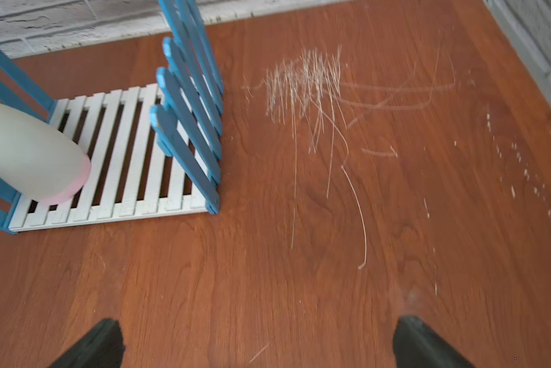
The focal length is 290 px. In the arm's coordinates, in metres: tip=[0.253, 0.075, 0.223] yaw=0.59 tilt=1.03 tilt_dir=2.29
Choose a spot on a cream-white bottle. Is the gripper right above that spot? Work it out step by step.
Cream-white bottle: at (17, 147)
Where the gripper would land: (308, 353)
Gap right in the image ≈ -0.305 m
Gap up in the image ≈ 0.184 m
Image right, in the arm's axes = (cos(yaw), sin(yaw)) = (cos(0.59), sin(0.59)) = (0.831, 0.556)
Image up, in the arm's axes = (-sin(yaw), cos(yaw)) = (-0.556, 0.831)
Move = gap right × image right + gap up × image up = -0.305 × (0.831, 0.556) + 0.184 × (-0.556, 0.831) = (-0.356, -0.017) m
Goal = tip + move = (0.253, 0.075) + (-0.356, -0.017) = (-0.103, 0.058) m
Length of the move = √((-0.356)² + (-0.017)²) = 0.356 m
Lined up (within 0.02 m)? 0.356 ≥ 0.02, so no
